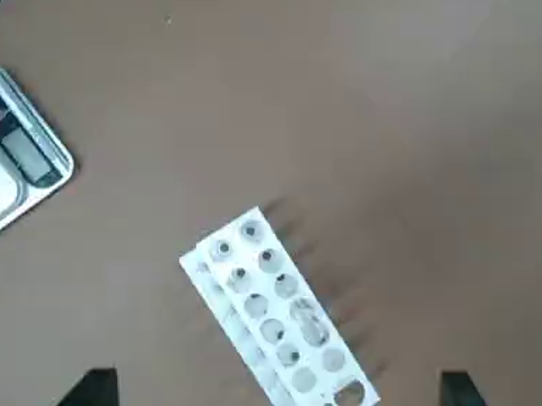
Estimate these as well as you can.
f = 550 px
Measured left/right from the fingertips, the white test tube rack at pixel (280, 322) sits 2.8 centimetres left.
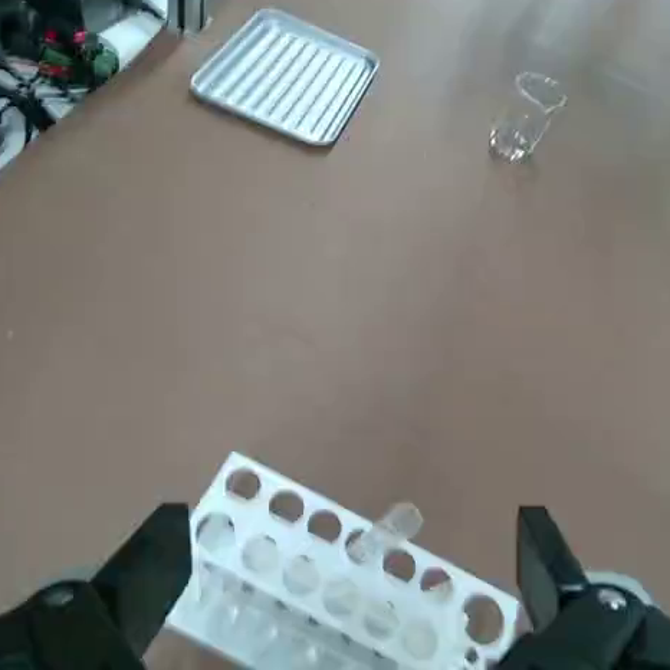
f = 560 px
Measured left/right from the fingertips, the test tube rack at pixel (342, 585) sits 2.3 centimetres left.
